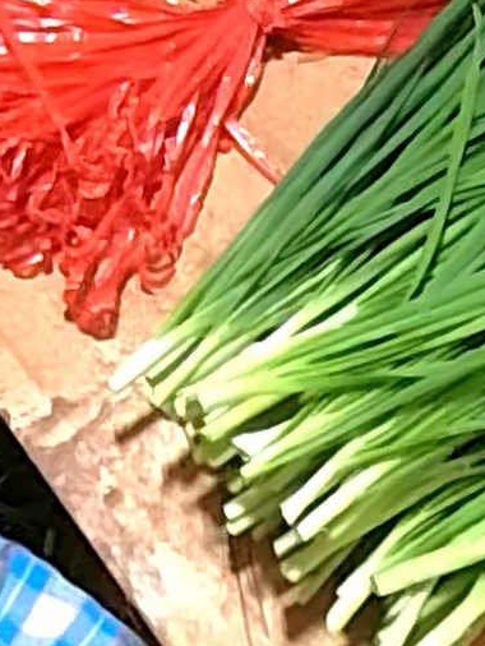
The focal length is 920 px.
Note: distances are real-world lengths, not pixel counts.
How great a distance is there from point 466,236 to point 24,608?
224mm

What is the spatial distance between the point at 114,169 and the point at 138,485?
0.147m

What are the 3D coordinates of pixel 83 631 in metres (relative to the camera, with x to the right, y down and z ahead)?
(-0.055, 0.103, 0.334)

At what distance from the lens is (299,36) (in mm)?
510

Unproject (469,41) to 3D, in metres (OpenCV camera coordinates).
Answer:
(0.125, -0.155, 0.491)

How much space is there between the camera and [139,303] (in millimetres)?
451

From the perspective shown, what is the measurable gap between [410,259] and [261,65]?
16.9 cm

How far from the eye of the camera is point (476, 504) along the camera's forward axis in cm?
37.5

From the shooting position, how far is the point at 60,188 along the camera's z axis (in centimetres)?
45.0

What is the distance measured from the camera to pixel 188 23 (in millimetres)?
486

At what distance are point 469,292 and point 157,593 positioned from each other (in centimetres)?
17.5

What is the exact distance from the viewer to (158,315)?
17.60 inches

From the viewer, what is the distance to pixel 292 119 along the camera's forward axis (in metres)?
0.495

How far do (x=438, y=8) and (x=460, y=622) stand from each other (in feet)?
1.088

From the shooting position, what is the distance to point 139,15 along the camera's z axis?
19.12 inches

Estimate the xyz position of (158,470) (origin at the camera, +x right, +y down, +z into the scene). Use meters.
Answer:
(-0.037, 0.062, 0.418)

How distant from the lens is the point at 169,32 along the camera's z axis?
0.480 meters

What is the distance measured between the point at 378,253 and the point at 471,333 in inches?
2.37
